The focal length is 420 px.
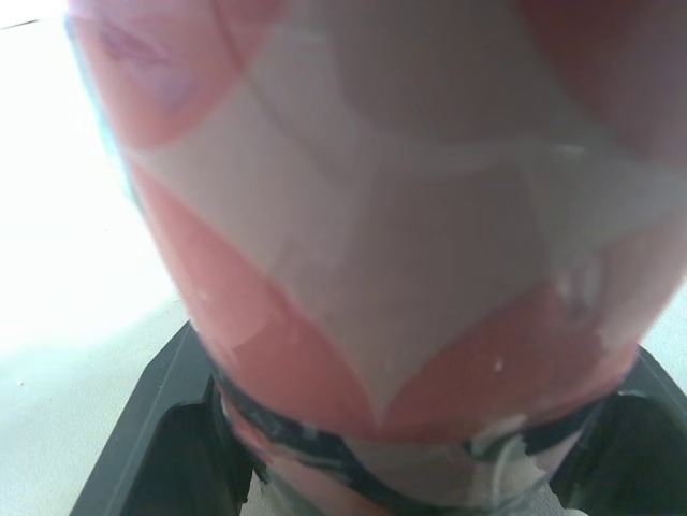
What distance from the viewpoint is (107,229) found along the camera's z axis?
0.507 feet

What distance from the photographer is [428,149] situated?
47 millimetres

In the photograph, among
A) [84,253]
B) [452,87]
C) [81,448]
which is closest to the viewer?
[452,87]

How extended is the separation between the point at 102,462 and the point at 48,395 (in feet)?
0.206

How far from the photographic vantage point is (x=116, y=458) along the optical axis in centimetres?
5.5

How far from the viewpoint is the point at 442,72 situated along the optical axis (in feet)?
0.145

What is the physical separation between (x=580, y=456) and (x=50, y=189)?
0.207 m

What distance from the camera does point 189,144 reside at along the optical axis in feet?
0.180

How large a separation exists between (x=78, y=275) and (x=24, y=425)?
52mm

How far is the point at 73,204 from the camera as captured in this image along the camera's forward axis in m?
0.169

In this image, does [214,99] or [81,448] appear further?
[81,448]

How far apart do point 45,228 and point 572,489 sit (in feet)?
0.593

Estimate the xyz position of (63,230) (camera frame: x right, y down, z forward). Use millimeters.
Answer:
(-104, -10, 155)

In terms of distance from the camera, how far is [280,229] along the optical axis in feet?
0.174

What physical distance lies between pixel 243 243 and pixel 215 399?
26mm

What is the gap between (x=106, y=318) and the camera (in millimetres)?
121

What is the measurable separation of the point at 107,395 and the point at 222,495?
0.170 ft

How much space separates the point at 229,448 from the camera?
0.067 metres

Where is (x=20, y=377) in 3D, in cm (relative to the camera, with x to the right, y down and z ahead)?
(-8.3, 3.1, 10.7)

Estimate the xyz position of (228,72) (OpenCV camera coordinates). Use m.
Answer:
(-0.014, -0.022, 0.049)

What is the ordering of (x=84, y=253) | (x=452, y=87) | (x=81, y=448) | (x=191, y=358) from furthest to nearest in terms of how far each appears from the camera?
(x=84, y=253), (x=81, y=448), (x=191, y=358), (x=452, y=87)

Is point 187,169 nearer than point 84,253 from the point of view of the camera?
Yes

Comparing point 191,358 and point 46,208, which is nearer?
point 191,358
